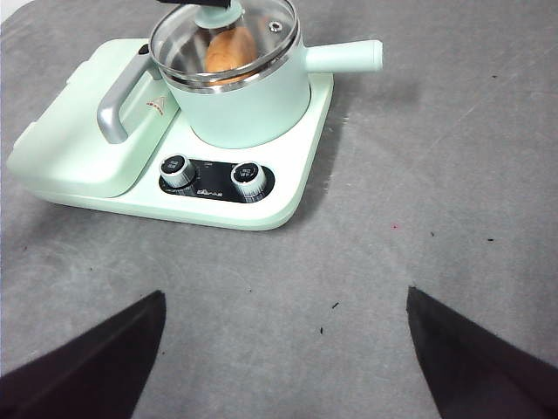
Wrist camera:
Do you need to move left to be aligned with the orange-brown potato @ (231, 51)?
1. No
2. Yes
2
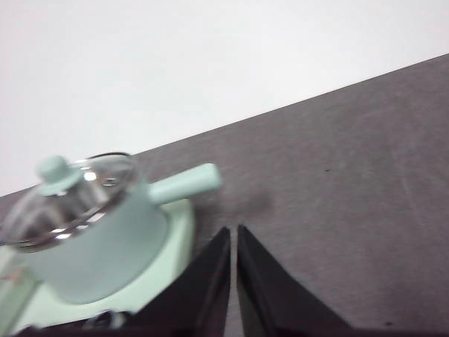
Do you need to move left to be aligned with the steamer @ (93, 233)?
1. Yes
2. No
1
